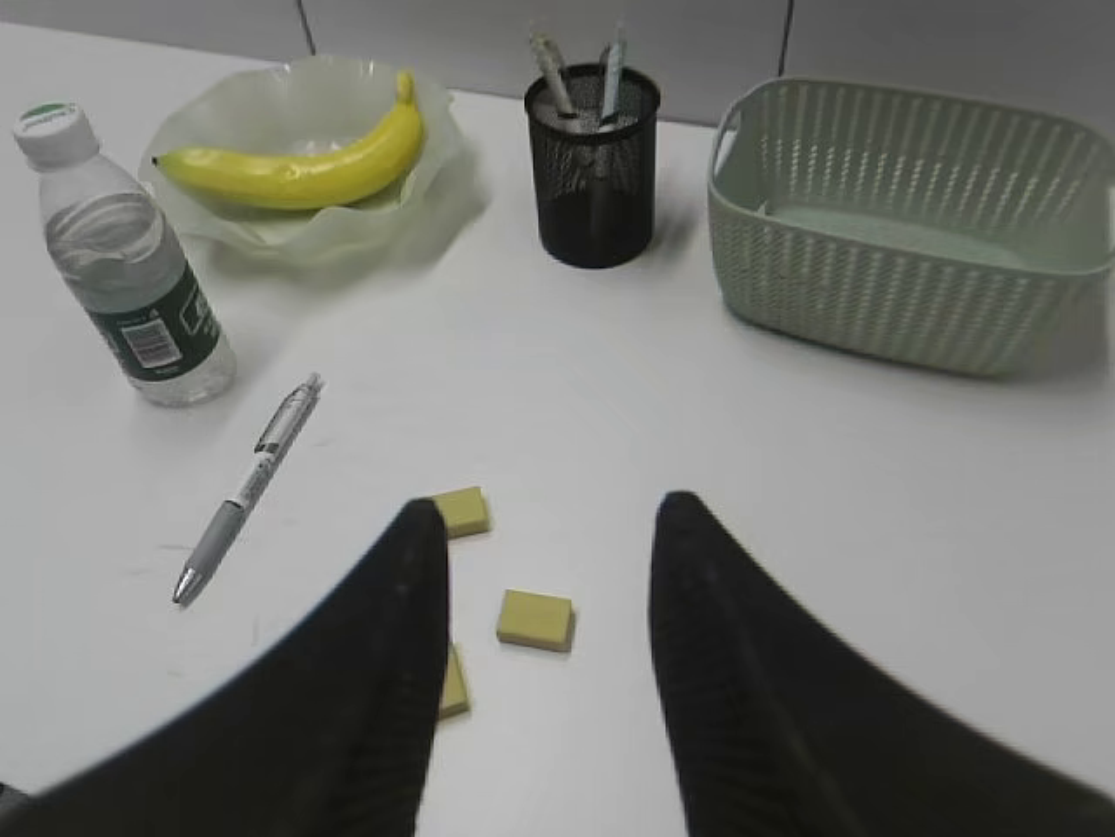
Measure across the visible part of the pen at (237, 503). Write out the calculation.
True size: about 14.1 cm
Endpoints: (178, 602), (316, 374)
Apparent size = sqrt((316 - 178)^2 + (602 - 374)^2) = 267 px
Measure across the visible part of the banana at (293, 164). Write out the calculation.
True size: about 15.2 cm
Endpoints: (209, 194), (421, 121)
Apparent size = sqrt((421 - 209)^2 + (194 - 121)^2) = 224 px
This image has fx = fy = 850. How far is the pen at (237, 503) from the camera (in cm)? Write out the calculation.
Depth = focal length * true size / apparent size = 850 * 14.1 / 267 = 44.9 cm
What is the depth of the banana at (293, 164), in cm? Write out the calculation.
Depth = focal length * true size / apparent size = 850 * 15.2 / 224 = 57.7 cm
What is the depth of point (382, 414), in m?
0.468
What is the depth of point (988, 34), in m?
0.554
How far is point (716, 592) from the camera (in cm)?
9.1
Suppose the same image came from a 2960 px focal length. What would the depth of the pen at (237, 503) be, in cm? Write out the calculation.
Depth = focal length * true size / apparent size = 2960 * 14.1 / 267 = 156.3 cm
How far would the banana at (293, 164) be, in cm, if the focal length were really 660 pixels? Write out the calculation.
Depth = focal length * true size / apparent size = 660 * 15.2 / 224 = 44.8 cm
